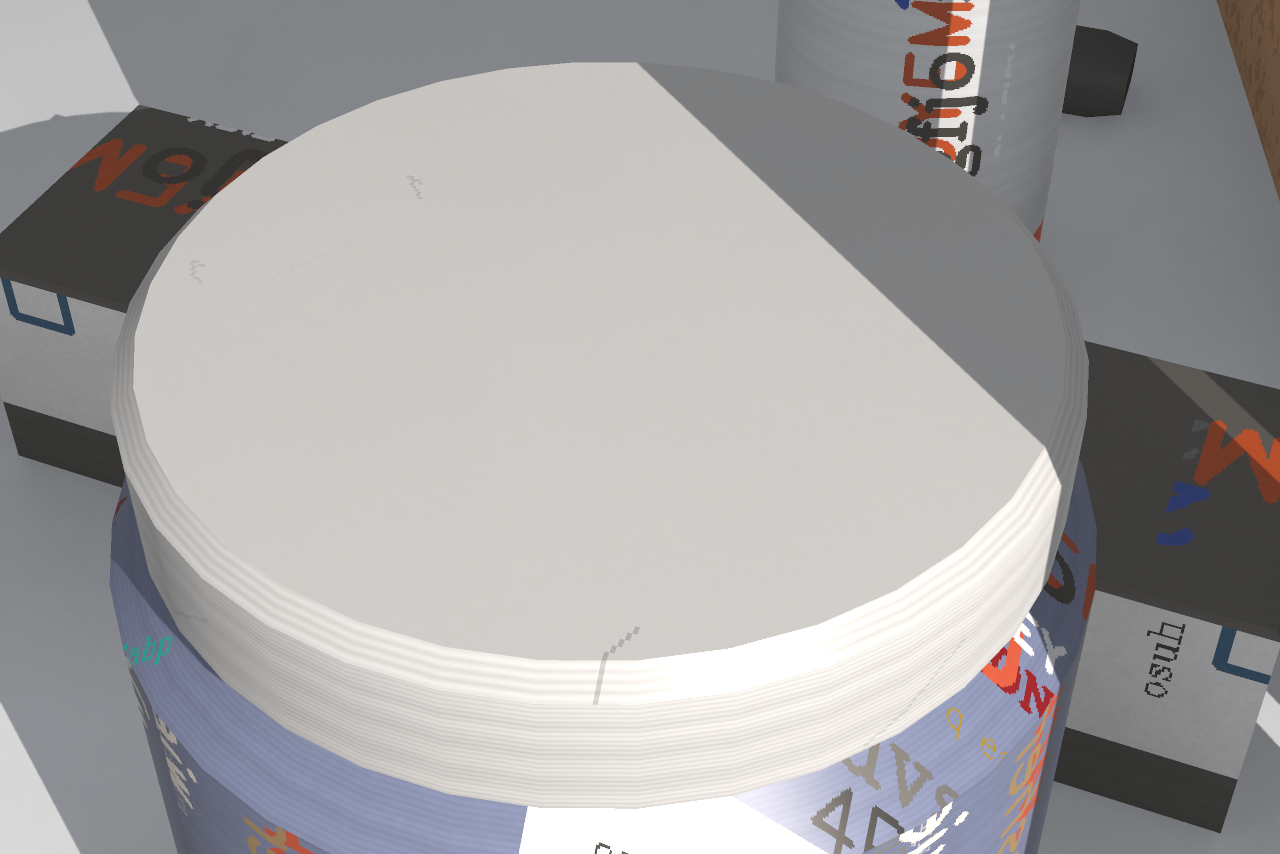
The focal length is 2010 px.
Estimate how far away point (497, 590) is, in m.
0.134
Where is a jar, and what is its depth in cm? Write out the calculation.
Location: (603, 484)
Opposite edges: (121, 458), (1078, 458)
Apparent size = 1078 − 121 = 957 px
True size ≈ 6.9 cm
Distance from the camera = focal length × true size ÷ apparent size = 2010 × 6.9 ÷ 957 = 14.5 cm
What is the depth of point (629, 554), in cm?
13.7
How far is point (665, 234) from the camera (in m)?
0.163
